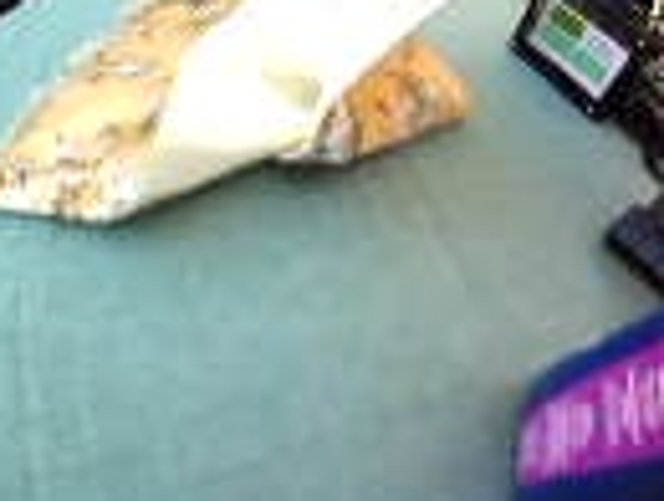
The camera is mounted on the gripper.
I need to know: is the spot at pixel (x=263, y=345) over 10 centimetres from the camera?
yes
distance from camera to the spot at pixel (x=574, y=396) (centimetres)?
13 centimetres
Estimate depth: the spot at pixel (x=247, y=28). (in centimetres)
25 centimetres
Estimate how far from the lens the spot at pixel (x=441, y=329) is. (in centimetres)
19 centimetres
